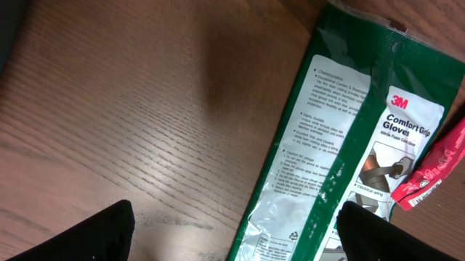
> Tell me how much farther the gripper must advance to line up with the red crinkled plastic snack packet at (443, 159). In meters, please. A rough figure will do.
0.10 m
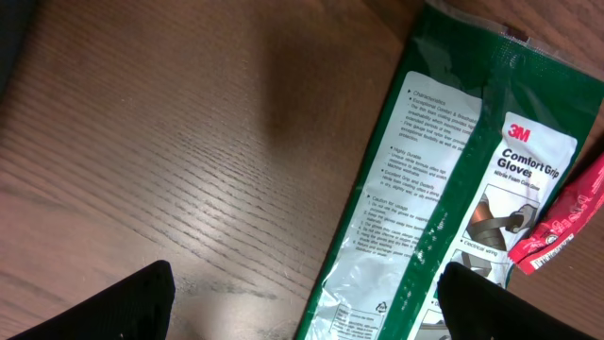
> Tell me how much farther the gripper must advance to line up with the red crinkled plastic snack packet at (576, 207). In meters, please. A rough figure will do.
0.10 m
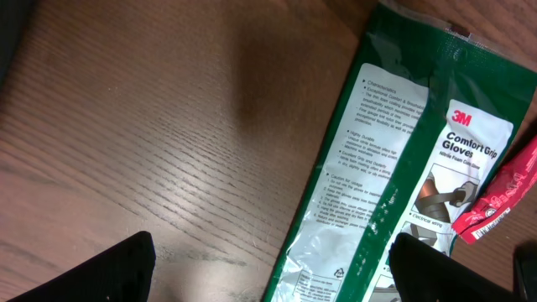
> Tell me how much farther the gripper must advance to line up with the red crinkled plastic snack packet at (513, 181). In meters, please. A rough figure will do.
0.10 m
